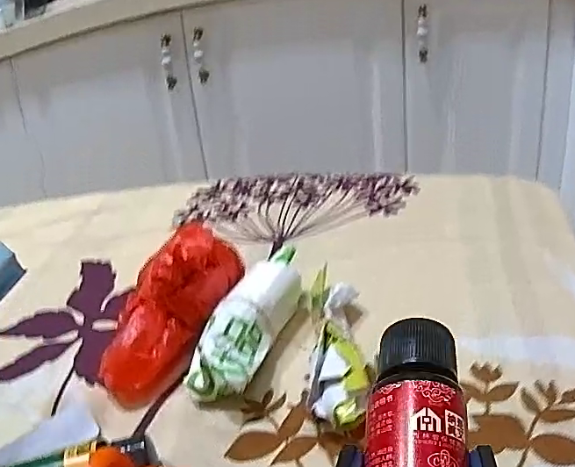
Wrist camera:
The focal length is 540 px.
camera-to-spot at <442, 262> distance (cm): 28.3
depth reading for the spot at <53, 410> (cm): 23.4
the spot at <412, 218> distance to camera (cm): 32.9
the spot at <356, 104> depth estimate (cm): 109.7
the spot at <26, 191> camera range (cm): 126.3
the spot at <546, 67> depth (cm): 99.3
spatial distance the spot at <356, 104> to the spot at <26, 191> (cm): 82.9
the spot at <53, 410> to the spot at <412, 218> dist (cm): 23.2
